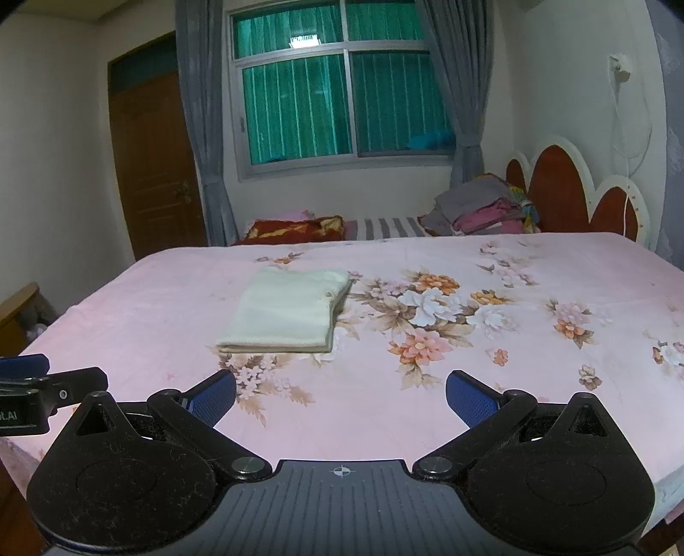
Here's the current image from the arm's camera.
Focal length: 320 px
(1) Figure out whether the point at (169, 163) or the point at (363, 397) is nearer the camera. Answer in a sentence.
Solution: The nearer one is the point at (363, 397).
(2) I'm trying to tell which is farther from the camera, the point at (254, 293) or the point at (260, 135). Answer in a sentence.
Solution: The point at (260, 135) is more distant.
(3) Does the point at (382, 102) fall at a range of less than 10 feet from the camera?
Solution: yes
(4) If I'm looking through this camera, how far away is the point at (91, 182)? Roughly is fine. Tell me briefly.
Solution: Looks like 6 feet.
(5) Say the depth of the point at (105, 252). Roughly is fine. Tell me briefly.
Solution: 7 feet.
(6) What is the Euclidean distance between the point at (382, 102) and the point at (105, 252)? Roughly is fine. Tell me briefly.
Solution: roughly 8 feet
